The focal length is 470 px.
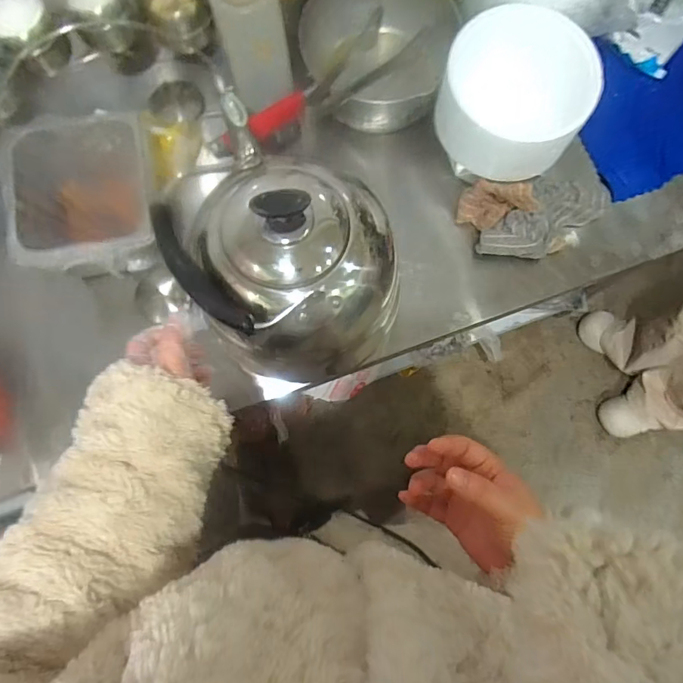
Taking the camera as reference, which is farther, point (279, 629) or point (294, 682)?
point (279, 629)

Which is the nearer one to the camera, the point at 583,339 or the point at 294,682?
the point at 294,682

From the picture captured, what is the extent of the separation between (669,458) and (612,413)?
0.20m

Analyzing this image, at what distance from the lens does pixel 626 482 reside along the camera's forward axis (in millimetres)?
1326

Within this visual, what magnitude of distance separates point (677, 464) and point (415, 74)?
1.27 metres

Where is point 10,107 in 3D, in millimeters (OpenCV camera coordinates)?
(-426, -299, 654)

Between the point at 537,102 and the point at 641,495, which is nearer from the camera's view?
the point at 537,102

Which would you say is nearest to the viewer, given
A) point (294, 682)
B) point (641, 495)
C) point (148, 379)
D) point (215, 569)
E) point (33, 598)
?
point (294, 682)

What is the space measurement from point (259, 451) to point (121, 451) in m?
0.98

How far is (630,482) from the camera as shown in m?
1.32

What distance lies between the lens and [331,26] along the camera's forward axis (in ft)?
2.27

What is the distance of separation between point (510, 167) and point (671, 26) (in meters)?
0.32

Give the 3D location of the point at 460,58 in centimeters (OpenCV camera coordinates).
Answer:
(13.4, -31.4, 55.3)

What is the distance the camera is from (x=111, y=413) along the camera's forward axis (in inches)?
14.09

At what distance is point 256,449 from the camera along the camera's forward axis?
4.244ft

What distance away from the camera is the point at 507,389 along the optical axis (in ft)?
4.47

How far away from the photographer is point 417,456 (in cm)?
34.1

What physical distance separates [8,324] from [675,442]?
157.9 cm

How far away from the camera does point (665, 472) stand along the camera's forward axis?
1300mm

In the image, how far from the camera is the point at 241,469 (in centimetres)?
127.6

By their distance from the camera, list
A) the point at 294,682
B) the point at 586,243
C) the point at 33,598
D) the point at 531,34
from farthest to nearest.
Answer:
the point at 586,243 > the point at 531,34 > the point at 33,598 > the point at 294,682

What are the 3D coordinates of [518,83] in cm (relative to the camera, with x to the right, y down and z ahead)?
(20.5, -29.3, 56.2)

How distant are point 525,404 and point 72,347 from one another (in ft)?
3.77
